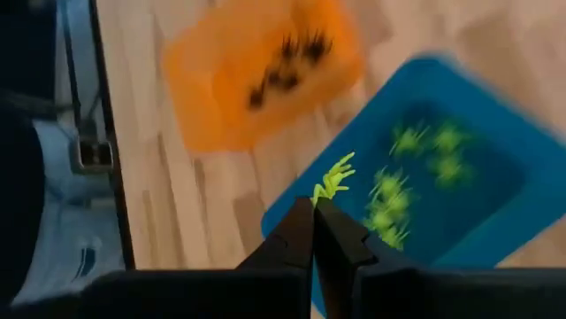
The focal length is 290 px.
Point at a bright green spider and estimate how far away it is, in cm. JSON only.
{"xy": [448, 138], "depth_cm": 23.7}
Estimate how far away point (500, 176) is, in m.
0.220
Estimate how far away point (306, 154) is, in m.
0.294
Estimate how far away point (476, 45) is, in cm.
23.6
